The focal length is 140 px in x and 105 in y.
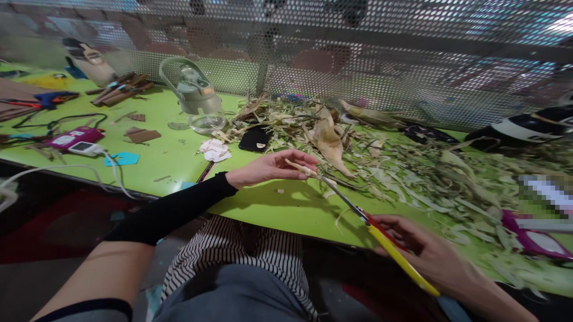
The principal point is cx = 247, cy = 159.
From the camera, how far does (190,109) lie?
13.74 inches

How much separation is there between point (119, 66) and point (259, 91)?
27.03 inches

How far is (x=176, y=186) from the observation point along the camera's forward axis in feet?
1.03

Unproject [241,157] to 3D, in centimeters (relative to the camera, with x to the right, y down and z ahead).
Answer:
(-1.7, -0.8, 37.2)

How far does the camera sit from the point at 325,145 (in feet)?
1.26

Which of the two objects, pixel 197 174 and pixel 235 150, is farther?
pixel 235 150

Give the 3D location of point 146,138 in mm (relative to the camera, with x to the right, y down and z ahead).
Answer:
(-290, -83, 408)

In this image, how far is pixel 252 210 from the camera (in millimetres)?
287

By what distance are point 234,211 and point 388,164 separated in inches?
17.97

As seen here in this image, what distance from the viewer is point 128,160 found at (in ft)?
1.18

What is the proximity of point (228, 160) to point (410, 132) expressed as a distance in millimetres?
664

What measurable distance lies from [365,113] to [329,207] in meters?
0.47

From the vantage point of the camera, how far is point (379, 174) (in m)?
0.36

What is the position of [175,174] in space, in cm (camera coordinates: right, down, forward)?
(-17.1, 4.4, 33.4)

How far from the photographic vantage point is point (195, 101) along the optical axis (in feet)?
1.09

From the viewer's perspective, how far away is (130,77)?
1.872ft

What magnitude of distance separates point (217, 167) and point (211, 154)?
50mm

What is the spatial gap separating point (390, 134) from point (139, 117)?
0.88m

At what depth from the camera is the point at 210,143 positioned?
381mm
